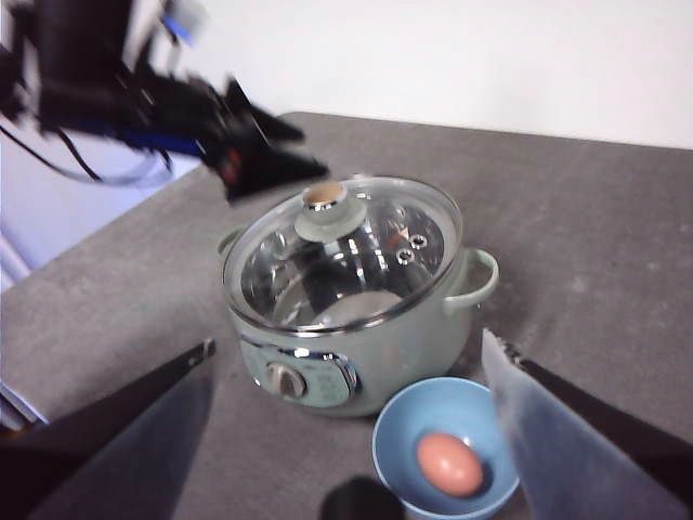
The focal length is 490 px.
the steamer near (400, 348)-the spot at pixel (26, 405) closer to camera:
steamer near (400, 348)
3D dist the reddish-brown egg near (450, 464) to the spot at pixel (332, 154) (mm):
652
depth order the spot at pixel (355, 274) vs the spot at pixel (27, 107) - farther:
spot at pixel (355, 274)
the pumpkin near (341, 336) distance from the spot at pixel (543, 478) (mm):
not in this picture
